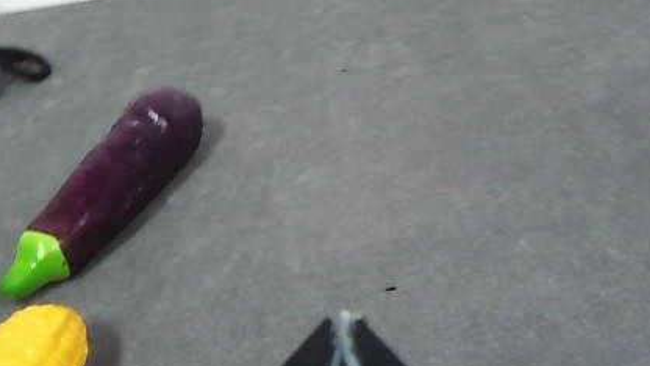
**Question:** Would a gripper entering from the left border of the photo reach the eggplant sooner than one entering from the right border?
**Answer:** yes

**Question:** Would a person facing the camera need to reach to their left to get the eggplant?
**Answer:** no

